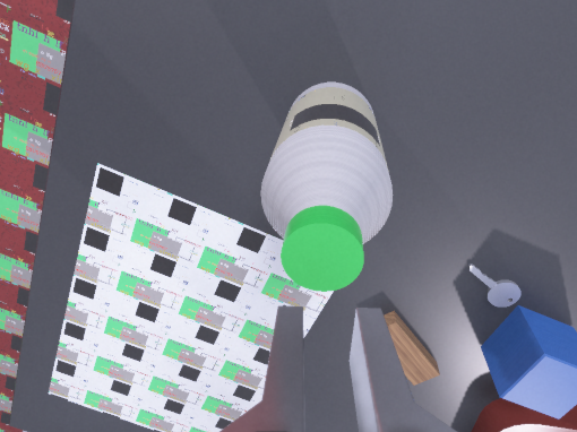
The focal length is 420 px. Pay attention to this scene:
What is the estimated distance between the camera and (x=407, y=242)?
1.065 ft

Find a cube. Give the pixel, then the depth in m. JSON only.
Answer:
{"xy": [541, 363], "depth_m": 0.301}

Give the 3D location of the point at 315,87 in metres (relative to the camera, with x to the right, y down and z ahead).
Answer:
(0.017, -0.082, 0.267)

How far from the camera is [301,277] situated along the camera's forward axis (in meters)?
0.157

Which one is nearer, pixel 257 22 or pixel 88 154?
pixel 257 22

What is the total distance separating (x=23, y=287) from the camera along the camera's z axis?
131.3 centimetres

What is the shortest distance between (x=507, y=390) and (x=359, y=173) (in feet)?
0.822

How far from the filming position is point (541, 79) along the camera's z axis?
0.257 m

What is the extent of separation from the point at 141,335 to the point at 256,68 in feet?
0.901

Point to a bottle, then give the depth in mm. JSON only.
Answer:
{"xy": [327, 186], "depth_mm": 165}

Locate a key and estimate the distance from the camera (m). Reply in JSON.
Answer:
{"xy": [498, 288], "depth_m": 0.333}

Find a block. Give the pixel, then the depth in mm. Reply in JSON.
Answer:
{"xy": [411, 352], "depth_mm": 359}

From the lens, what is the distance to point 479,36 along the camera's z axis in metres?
0.249

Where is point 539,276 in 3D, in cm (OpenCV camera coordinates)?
(19.7, 4.7, 32.7)

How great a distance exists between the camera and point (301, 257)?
0.501ft

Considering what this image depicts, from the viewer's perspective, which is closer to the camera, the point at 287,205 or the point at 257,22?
the point at 287,205

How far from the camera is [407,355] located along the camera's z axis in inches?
14.23

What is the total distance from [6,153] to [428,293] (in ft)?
3.725

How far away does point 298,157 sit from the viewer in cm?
17.6

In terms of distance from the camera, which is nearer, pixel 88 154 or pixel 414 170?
pixel 414 170

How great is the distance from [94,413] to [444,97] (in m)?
0.477
